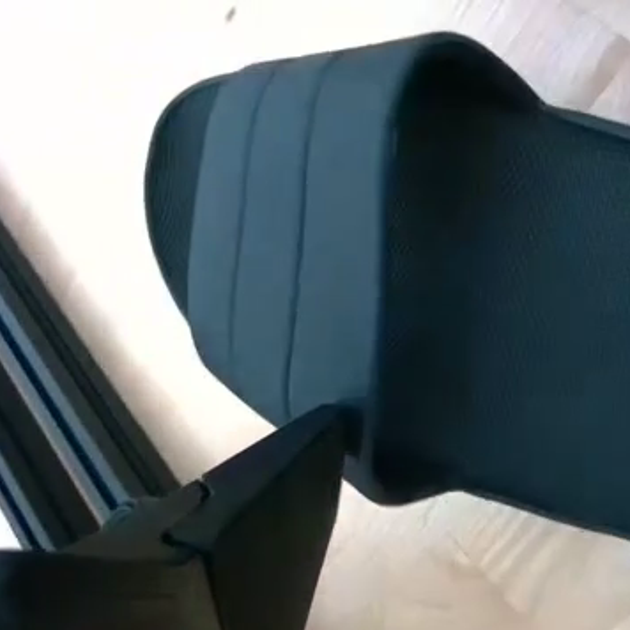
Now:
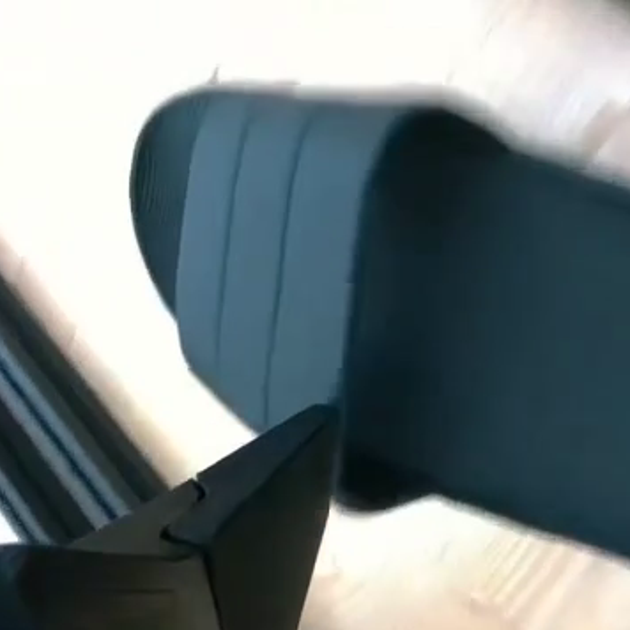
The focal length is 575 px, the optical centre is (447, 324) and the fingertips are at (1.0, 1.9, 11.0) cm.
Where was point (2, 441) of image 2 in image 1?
[2, 420]
